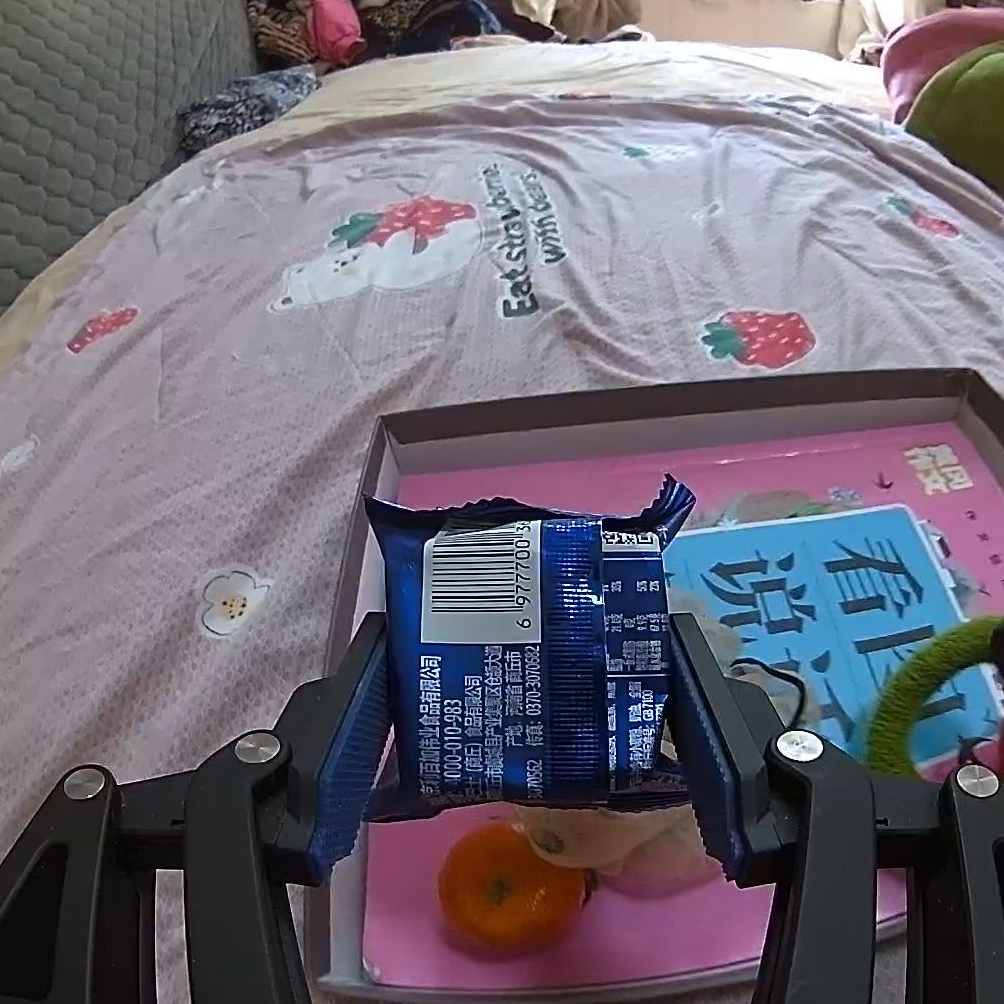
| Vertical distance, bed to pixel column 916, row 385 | 2.1 cm |
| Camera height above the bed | 19.7 cm |
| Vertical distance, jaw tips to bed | 7.8 cm |
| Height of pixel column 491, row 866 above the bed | 3.2 cm |
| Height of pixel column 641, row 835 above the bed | 3.3 cm |
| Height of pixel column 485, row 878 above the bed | 3.2 cm |
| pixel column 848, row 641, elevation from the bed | 0.0 cm |
